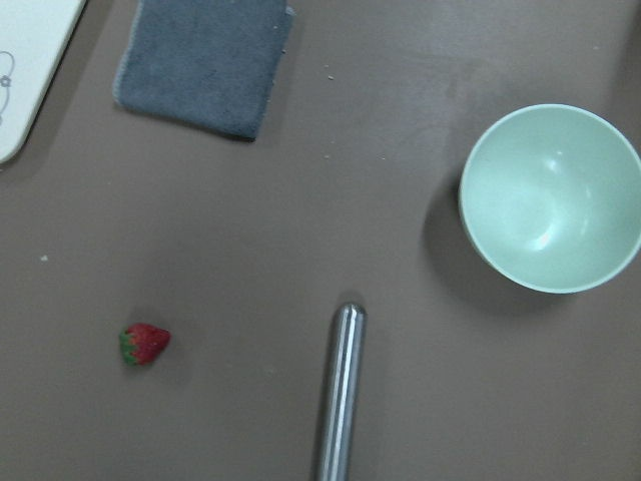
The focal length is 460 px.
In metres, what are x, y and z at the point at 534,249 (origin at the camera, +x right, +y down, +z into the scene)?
(0.170, 0.008, 0.370)

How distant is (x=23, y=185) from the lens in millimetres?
383

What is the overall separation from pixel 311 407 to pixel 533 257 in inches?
8.36

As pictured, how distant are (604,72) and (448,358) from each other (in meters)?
0.275

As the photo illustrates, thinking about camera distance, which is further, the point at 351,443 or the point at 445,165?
the point at 445,165

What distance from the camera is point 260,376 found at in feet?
1.215

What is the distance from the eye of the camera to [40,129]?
38.6 centimetres

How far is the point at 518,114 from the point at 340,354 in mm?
218

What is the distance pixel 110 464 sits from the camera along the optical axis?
1.198 ft

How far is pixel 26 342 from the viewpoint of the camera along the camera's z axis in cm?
37.3

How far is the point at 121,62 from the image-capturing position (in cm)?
38.3

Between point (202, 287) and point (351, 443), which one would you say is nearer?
point (351, 443)

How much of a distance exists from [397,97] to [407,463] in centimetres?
29.7

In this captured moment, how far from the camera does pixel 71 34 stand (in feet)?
1.288

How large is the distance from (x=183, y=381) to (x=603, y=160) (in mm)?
365

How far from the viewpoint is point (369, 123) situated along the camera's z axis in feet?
1.270

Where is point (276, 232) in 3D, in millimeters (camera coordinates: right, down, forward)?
(-37, -5, 380)

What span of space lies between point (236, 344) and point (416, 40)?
294 millimetres

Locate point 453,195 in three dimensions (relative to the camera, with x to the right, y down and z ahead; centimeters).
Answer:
(10.8, -3.6, 38.2)

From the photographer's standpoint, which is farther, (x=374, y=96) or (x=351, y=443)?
(x=374, y=96)

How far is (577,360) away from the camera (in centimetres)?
37.2
